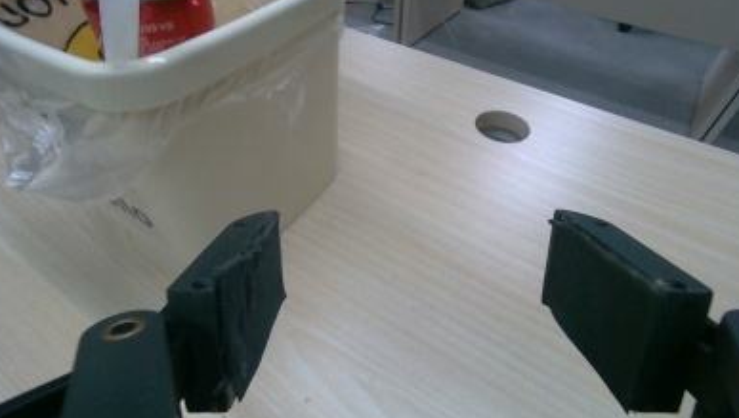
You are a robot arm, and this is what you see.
From the lens, the spot at (505, 340) is about 0.24 meters away.
Seen from the camera, the spot at (583, 142) lies at a depth of 0.36 meters.
The range from the camera to the spot at (31, 226) is 0.29 meters.
The scene depth at the spot at (390, 325) is 0.24 meters.
The distance from the camera to the spot at (407, 188) comes out to 0.32 meters.
Measured in 3D, the distance from the spot at (407, 188) to the spot at (583, 142) is 0.17 meters.
